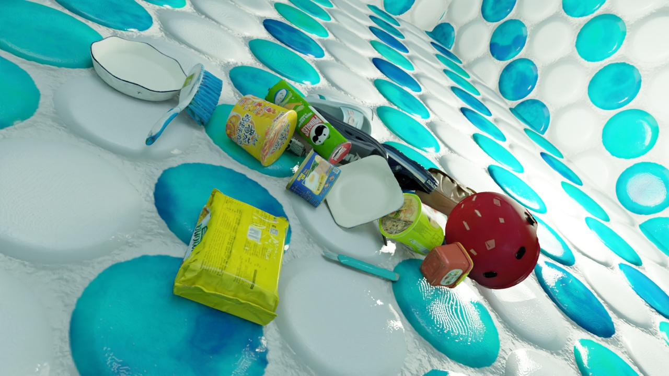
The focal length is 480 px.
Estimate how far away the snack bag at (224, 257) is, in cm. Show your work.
Edges: (257, 208), (220, 311)
Actual span parallel to the image plane ≈ 17.7 cm
Apparent span = √((257 - 220)² + (311 - 208)²) = 109 px
Distance = focal length · actual span / apparent span = 480 · 17.7 / 109 = 77.9 cm
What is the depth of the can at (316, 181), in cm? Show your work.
Edges: (326, 160), (301, 197)
Actual span parallel to the image plane ≈ 9.8 cm
Apparent span = √((326 - 301)² + (197 - 160)²) = 45 px
Distance = focal length · actual span / apparent span = 480 · 9.8 / 45 = 104.5 cm
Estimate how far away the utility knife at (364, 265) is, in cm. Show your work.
Edges: (322, 253), (398, 278)
Actual span parallel to the image plane ≈ 15.9 cm
Apparent span = √((398 - 322)² + (278 - 253)²) = 80 px
Distance = focal length · actual span / apparent span = 480 · 15.9 / 80 = 95.4 cm
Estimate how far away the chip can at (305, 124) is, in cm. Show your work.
Edges: (272, 87), (343, 157)
Actual span parallel to the image plane ≈ 23.5 cm
Apparent span = √((343 - 272)² + (157 - 87)²) = 100 px
Distance = focal length · actual span / apparent span = 480 · 23.5 / 100 = 112.8 cm
